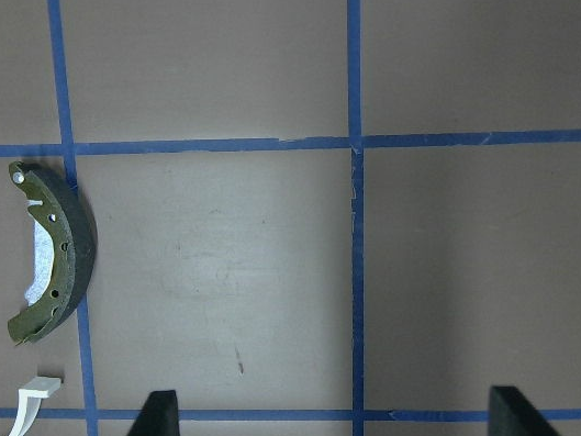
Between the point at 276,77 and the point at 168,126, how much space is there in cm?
9.7

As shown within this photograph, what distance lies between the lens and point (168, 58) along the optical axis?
41.1cm

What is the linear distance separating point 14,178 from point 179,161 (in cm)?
13.3

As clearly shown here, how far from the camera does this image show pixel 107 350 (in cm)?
45.5

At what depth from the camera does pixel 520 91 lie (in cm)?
40.1

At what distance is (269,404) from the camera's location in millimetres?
455

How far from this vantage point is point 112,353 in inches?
17.89

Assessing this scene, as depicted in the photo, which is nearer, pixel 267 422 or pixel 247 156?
pixel 247 156

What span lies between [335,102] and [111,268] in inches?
9.35

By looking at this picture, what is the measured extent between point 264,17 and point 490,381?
360 mm

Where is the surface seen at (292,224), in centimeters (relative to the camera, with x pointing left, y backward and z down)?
(-0.2, -42.8, 0.6)

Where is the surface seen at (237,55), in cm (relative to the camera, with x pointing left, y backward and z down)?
(4.2, -40.8, -13.0)

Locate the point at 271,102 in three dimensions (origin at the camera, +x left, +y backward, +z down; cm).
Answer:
(1.5, -41.2, -9.4)

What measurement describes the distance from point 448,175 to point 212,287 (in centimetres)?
21.9

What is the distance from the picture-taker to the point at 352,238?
0.427 metres

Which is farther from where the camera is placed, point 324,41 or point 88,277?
point 88,277

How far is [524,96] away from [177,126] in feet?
0.916

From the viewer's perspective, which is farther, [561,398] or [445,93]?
[561,398]

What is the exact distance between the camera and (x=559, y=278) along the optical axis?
0.423m

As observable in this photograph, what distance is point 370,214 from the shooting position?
0.423 m

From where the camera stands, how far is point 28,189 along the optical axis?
0.416 m
